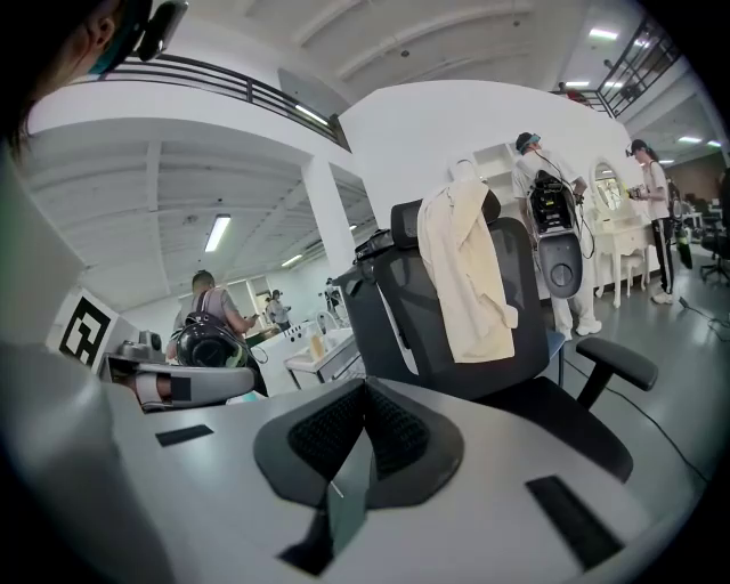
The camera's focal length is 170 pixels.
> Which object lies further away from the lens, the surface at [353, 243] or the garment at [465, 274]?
The surface at [353, 243]
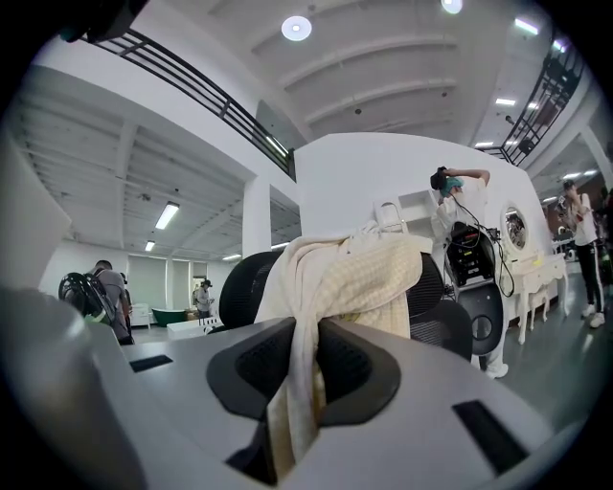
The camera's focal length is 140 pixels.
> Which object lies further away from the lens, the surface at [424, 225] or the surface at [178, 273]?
The surface at [178, 273]
